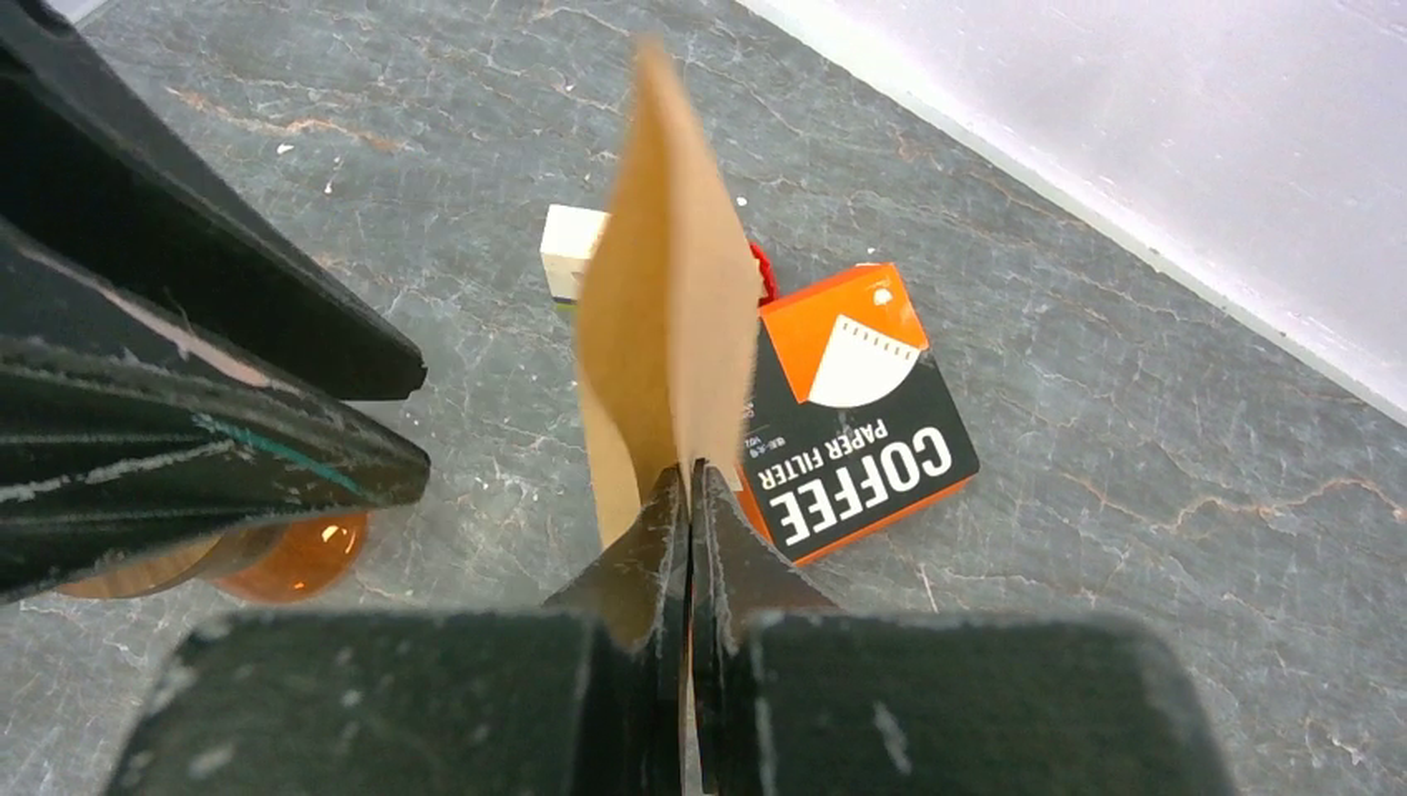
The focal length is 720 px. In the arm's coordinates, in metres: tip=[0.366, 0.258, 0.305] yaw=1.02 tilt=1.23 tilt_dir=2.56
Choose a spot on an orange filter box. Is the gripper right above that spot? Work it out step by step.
Orange filter box: pixel (856, 446)
Going straight down, the gripper lands at: (656, 593)
Offset right in the image ≈ 0.107 m
Offset up in the image ≈ 0.074 m
Image right, in the arm's axes = (cos(yaw), sin(yaw)) = (cos(1.02), sin(1.02)) = (0.523, 0.852)
Image up, in the arm's axes = (-sin(yaw), cos(yaw)) = (-0.852, 0.523)
Move = offset right × image right + offset up × image up = 0.107 × (0.523, 0.852) + 0.074 × (-0.852, 0.523) = (-0.007, 0.130) m
Target = tip + move = (0.366, 0.258) + (-0.007, 0.130) = (0.359, 0.388) m
Length of the move = √((-0.007)² + 0.130²) = 0.130 m
Lined up (within 0.02 m)? 0.130 ≥ 0.02, so no
